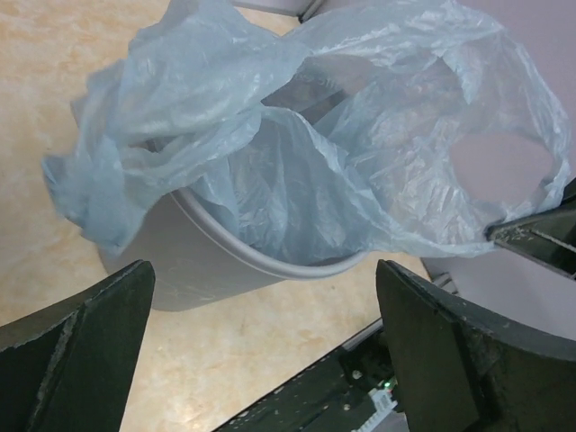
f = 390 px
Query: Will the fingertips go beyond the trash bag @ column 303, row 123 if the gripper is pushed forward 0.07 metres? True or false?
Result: false
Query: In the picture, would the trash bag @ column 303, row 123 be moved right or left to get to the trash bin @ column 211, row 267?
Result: left
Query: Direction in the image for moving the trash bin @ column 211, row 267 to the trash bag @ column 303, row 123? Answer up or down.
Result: up
